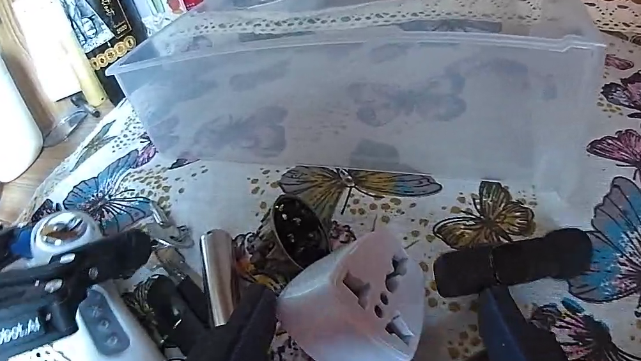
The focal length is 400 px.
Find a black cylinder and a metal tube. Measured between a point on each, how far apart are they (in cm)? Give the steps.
Black cylinder: at (514, 262), depth ≈ 13.0 cm
Metal tube: at (216, 278), depth ≈ 14.6 cm
Difference across the image ≈ 11.2 cm
Depth difference = 14.6 − 13.0 = 1.6 cm
Total distance = √(difference across the image² + depth difference²) = √(11.2² + 1.6²) = 11.3 cm
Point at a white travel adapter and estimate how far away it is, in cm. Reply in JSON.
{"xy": [354, 310], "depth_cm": 10.1}
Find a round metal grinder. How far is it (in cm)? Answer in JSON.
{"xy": [300, 228], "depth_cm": 16.0}
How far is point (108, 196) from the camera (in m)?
0.223
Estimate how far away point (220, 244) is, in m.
0.161
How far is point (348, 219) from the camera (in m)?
0.174
